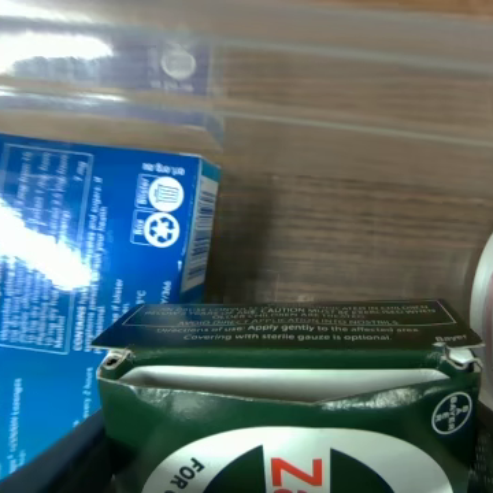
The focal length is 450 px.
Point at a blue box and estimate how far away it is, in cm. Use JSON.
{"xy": [56, 228], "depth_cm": 11.7}
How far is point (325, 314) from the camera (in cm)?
8.4
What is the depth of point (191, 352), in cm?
7.0
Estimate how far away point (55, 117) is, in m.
0.148
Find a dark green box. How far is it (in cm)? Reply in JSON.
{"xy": [293, 397], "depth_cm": 6.6}
